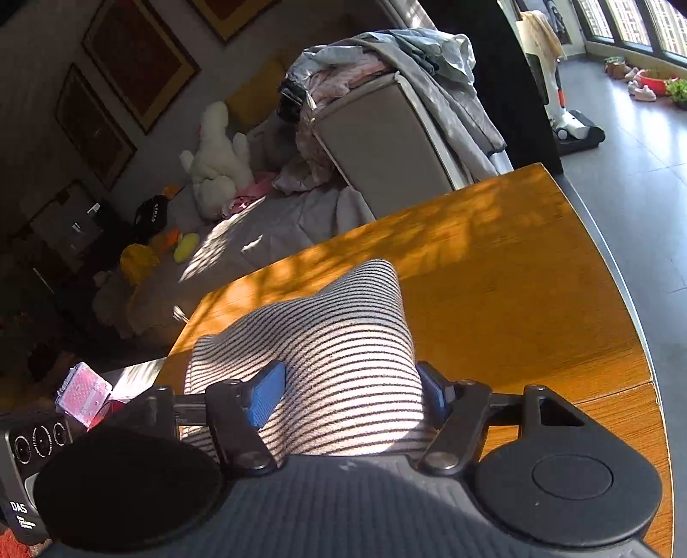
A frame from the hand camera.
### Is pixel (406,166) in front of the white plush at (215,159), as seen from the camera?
Yes.

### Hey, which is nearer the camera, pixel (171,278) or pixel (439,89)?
Pixel (439,89).

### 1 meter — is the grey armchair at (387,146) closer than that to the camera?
Yes.

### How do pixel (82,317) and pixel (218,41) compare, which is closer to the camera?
Pixel (218,41).

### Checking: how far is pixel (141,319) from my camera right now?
1.66 meters.

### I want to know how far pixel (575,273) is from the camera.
0.18 meters.

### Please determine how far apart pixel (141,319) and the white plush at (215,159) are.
1.06 meters.

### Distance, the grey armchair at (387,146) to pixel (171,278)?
1.19 meters.

